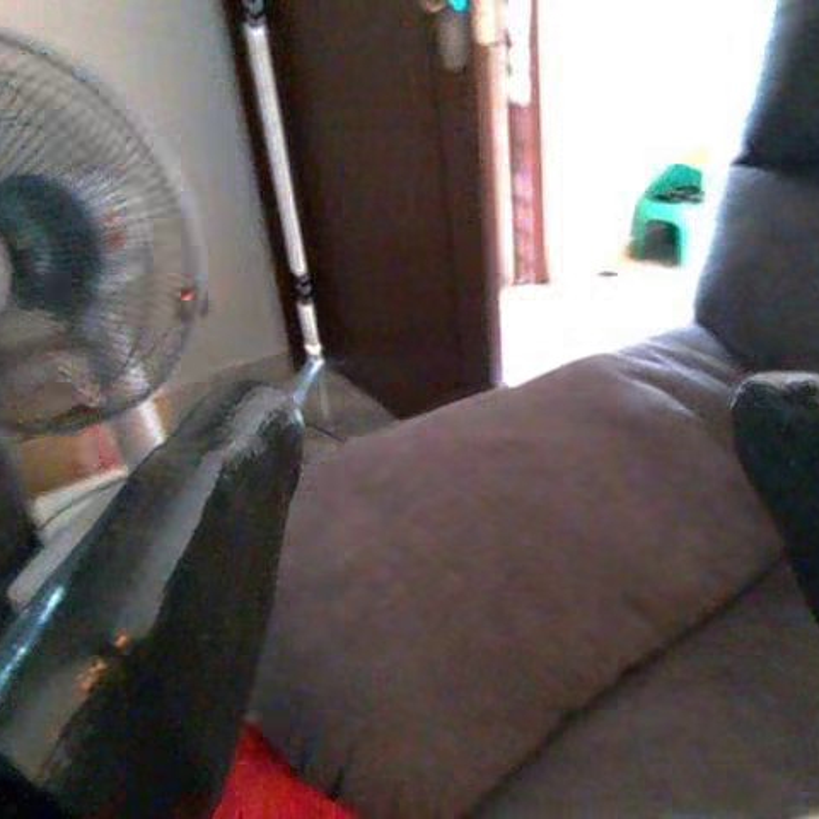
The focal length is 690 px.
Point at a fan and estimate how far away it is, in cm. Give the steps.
Location: (57, 289)
Opposite edges: (57, 60), (57, 430)
Size in the image = 430 - 60 = 370 px
Real size ≈ 33.3 cm
Distance from the camera = focal length · real size / size in the image = 690 · 33.3 / 370 = 62.1 cm
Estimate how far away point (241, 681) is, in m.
0.07
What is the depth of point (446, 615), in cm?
43.9
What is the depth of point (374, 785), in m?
0.40
